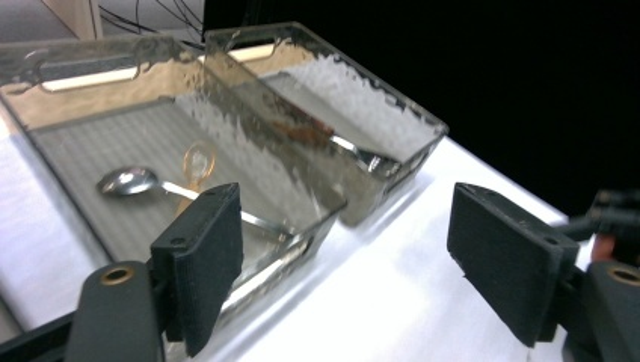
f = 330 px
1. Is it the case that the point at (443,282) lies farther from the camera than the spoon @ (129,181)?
yes
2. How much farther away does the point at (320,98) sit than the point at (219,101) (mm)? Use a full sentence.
Taking the point at (219,101) as the reference, the point at (320,98) is farther away by 159 mm.
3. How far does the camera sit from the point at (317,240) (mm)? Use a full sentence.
The camera sees the point at (317,240) at a depth of 262 mm.
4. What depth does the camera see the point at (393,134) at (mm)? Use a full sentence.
The point at (393,134) has a depth from the camera of 426 mm.
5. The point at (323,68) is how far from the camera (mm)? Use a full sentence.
The distance between the lens and the point at (323,68) is 458 mm.
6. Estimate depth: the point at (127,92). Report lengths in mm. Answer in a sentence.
The distance between the camera and the point at (127,92) comes out to 345 mm.
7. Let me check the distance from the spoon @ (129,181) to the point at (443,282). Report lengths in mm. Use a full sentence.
The straight-line distance between the spoon @ (129,181) and the point at (443,282) is 302 mm.
